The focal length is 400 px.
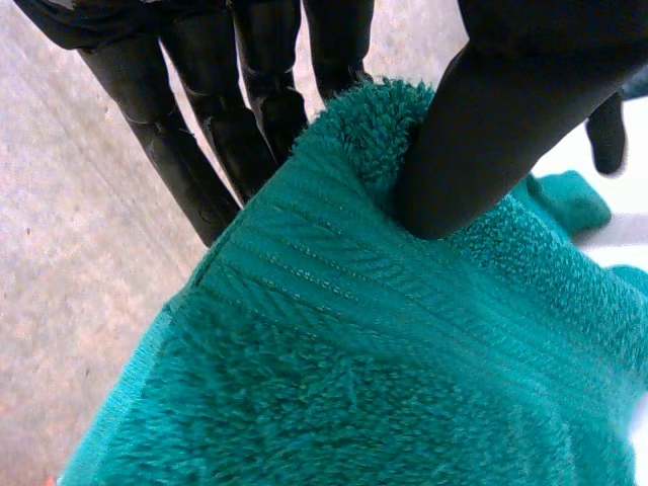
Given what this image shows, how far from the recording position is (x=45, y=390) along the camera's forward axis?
1.922 feet

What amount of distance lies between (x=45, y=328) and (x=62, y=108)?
1.067 feet

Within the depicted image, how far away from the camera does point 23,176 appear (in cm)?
55.8

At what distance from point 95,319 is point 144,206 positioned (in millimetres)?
194

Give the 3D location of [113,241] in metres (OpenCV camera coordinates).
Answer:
(-0.335, -0.008, 0.628)

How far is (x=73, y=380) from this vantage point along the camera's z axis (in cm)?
60.5

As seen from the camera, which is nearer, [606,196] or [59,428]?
[606,196]

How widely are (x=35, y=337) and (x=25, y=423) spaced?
0.126 meters

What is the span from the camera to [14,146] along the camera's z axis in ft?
1.804

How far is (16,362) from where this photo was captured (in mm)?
565

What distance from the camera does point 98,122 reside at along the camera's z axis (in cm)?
60.6

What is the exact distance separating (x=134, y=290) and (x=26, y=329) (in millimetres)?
151

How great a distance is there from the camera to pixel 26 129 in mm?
556

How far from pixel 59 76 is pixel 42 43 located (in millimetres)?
47

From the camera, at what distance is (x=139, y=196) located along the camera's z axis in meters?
0.645

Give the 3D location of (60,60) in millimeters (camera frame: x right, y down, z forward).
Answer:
(-385, -271, 573)

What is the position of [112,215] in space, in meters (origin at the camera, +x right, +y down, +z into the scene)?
(-0.336, -0.049, 0.626)

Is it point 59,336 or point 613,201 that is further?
point 59,336

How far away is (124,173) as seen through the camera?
631 mm

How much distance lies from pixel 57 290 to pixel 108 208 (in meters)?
0.143
